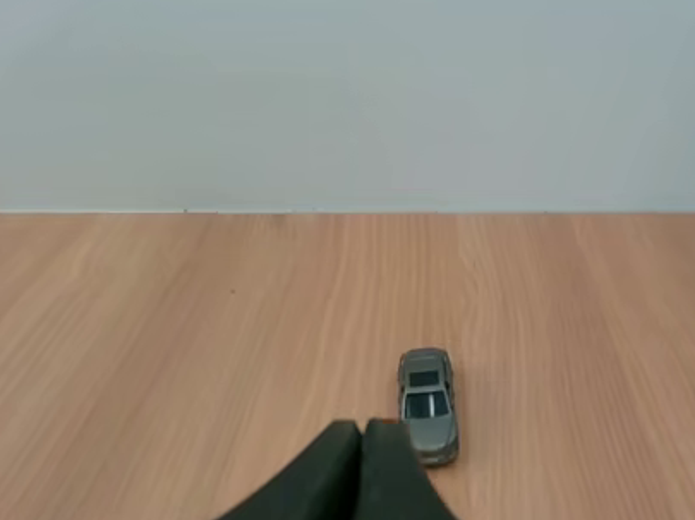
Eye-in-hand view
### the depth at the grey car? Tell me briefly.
The depth is 300 millimeters.

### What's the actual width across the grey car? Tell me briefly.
Maybe 25 millimeters.

